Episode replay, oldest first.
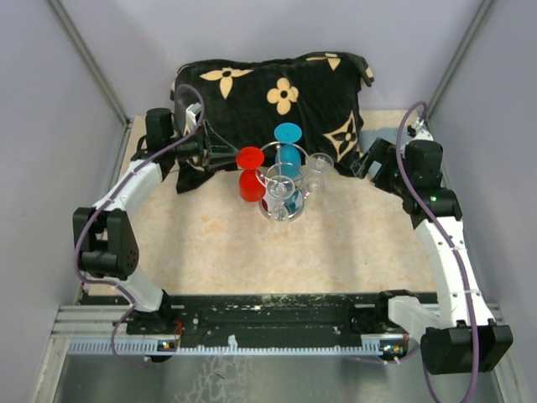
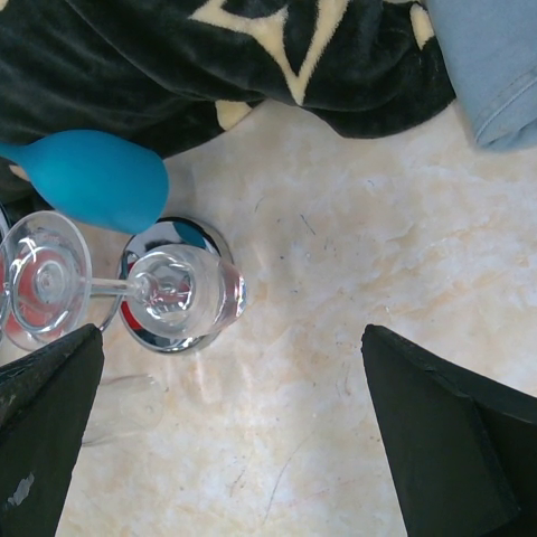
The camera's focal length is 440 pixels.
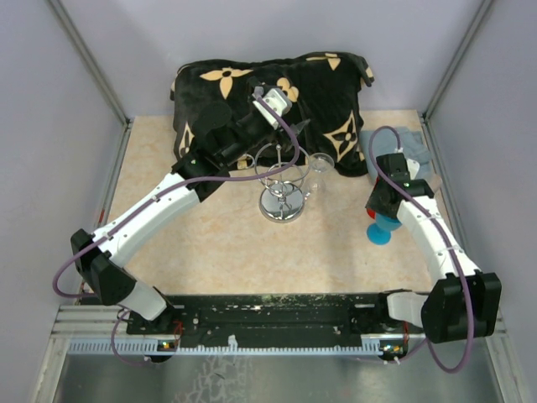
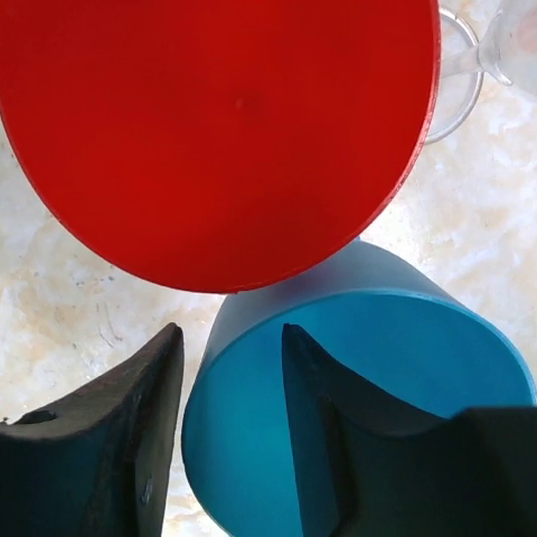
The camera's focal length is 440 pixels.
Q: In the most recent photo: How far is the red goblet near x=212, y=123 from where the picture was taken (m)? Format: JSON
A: {"value_m": 0.085}
